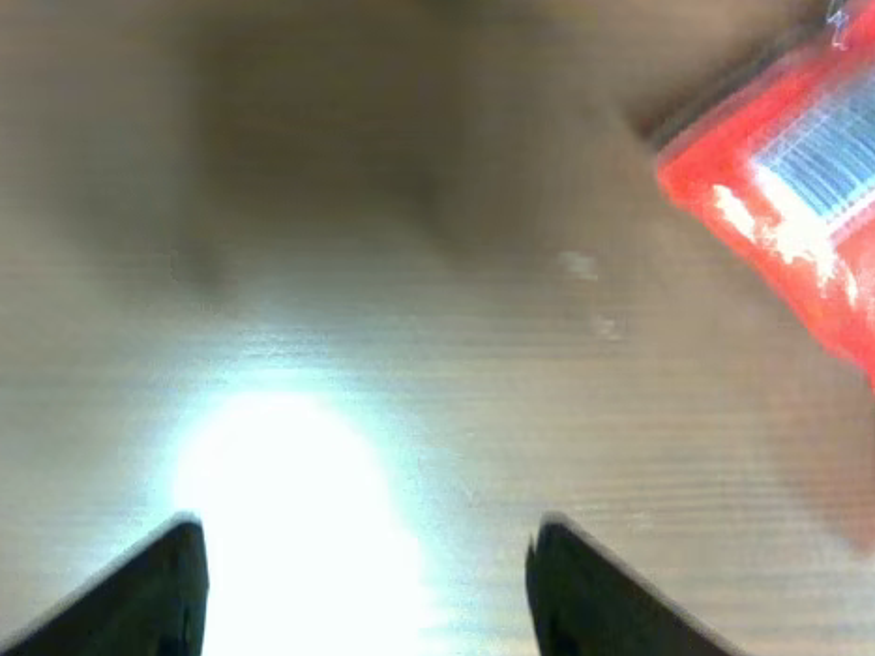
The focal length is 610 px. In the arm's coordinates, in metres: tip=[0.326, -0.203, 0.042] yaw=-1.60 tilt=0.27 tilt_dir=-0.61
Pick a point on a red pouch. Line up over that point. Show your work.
Red pouch: pixel (814, 167)
Spot straight below the gripper: (326, 428)
Offset right in the image ≈ 0.113 m
Offset up in the image ≈ 0.062 m
Image right, in the arm's axes = (cos(yaw), sin(yaw)) = (cos(-1.60), sin(-1.60)) = (-0.029, -1.000)
Image up, in the arm's axes = (-sin(yaw), cos(yaw)) = (1.000, -0.029)
Move = offset right · image right + offset up · image up = 0.113 · (-0.029, -1.000) + 0.062 · (1.000, -0.029) = (0.059, -0.115) m
Goal = tip + move = (0.326, -0.203) + (0.059, -0.115) = (0.385, -0.318) m
Distance to move = √(0.059² + (-0.115)²) = 0.129 m
Already lined up (within 0.02 m)? 0.129 ≥ 0.02, so no
